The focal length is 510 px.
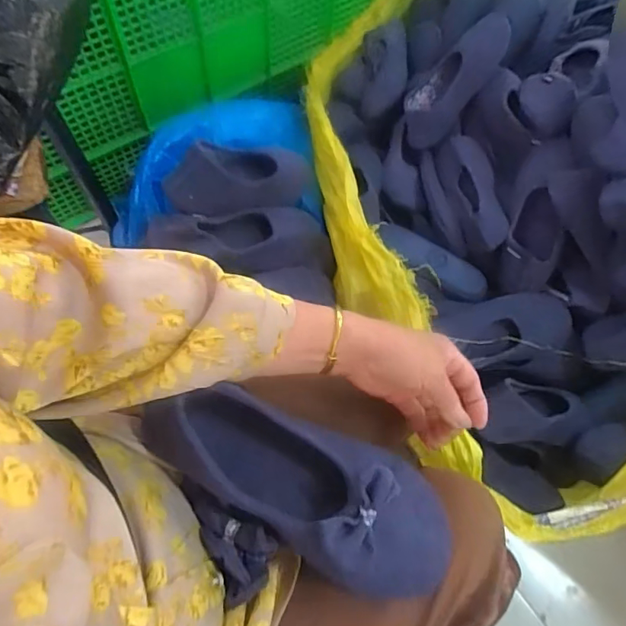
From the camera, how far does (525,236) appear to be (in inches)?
30.87

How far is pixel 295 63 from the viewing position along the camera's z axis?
3.667ft

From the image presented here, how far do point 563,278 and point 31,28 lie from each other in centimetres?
74.5

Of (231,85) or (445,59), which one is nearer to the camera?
(445,59)

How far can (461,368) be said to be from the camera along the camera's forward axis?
17.35 inches

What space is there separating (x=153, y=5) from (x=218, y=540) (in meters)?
0.819

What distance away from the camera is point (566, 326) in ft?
2.549

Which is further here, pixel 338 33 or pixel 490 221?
pixel 338 33

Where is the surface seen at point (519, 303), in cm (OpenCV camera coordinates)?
(31.2, -1.4, 76.9)

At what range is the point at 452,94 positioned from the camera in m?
0.930

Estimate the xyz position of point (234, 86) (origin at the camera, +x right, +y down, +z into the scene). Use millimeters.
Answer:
(-163, -470, 1056)

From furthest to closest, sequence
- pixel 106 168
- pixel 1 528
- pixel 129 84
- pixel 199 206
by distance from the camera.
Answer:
pixel 106 168 → pixel 129 84 → pixel 199 206 → pixel 1 528

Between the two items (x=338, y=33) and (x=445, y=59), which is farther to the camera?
(x=338, y=33)

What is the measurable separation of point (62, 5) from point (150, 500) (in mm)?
495

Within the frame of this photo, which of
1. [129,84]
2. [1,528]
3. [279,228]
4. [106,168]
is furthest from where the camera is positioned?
[106,168]

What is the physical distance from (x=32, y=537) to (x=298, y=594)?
236 mm

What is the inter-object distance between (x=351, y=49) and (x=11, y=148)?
2.780 ft

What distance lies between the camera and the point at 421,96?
38.79 inches

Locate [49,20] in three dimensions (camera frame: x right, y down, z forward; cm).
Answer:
(-26.6, -29.6, 51.5)

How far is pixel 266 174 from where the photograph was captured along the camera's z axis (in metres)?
0.724

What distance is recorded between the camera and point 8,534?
202mm

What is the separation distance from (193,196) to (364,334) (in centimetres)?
35.8

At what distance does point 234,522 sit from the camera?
0.391 metres
